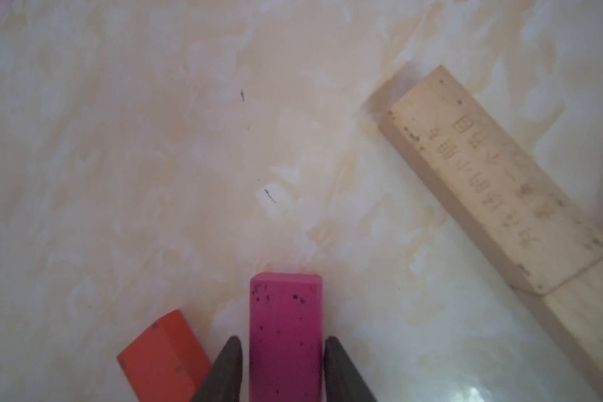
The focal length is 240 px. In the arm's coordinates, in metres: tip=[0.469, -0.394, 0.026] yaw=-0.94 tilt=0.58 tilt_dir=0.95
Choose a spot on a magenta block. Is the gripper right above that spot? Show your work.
Magenta block: at (285, 352)
Where the gripper would land: (282, 348)
Error right in the image ~ 0.002 m
Error up in the image ~ 0.001 m
Image right, in the arm's axes = (cos(yaw), sin(yaw)) = (cos(-0.94), sin(-0.94)) = (0.590, -0.808)
Image up, in the arm's axes = (-sin(yaw), cos(yaw)) = (0.808, 0.590)
Move = error right * image right + error up * image up = 0.002 * (0.590, -0.808) + 0.001 * (0.808, 0.590) = (0.002, -0.001) m
Goal = tip + move = (0.469, -0.394) + (0.002, -0.001) = (0.471, -0.395) m
Distance to move = sqrt(0.002**2 + (-0.001)**2) = 0.002 m
Lined up (within 0.02 m)? 0.002 < 0.02, so yes
